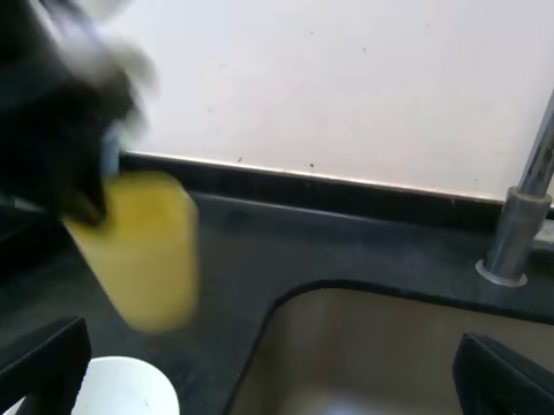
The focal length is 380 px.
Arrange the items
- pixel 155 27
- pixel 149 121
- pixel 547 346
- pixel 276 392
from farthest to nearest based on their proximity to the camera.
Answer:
pixel 149 121, pixel 155 27, pixel 547 346, pixel 276 392

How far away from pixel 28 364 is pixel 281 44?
43.9 centimetres

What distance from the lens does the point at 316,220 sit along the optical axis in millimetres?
486

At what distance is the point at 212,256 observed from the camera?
41.2 cm

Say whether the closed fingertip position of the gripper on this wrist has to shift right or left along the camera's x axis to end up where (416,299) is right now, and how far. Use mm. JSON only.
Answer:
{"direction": "right", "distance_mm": 134}

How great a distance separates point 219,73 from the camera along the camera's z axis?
1.567 ft

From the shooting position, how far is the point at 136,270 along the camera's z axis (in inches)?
9.18

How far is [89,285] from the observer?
36.4 cm

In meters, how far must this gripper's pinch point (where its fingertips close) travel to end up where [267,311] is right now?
0.248

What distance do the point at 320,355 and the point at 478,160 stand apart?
30.7cm

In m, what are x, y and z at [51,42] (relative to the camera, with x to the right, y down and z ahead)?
(-0.108, -0.079, 0.178)

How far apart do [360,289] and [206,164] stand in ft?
0.907

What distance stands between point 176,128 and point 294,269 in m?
0.269

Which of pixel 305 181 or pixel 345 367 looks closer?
pixel 345 367

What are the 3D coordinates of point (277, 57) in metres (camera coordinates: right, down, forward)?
(0.000, -0.180, 0.454)

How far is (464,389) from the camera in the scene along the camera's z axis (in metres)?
0.093

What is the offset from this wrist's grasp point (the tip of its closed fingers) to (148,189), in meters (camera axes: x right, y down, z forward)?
(-0.088, -0.048, 0.162)

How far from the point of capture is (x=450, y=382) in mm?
284

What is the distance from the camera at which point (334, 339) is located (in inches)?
12.53

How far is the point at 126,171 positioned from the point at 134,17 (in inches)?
8.09

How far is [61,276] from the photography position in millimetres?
373

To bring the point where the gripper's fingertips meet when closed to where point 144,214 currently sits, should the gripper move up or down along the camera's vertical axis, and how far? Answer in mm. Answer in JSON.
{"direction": "up", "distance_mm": 30}

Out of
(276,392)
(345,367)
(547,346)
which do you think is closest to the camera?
(276,392)

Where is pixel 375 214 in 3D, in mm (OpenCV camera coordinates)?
(127, 10, 489)

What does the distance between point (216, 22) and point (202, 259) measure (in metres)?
0.283

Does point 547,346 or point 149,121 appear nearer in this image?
point 547,346

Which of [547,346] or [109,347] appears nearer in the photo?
[109,347]
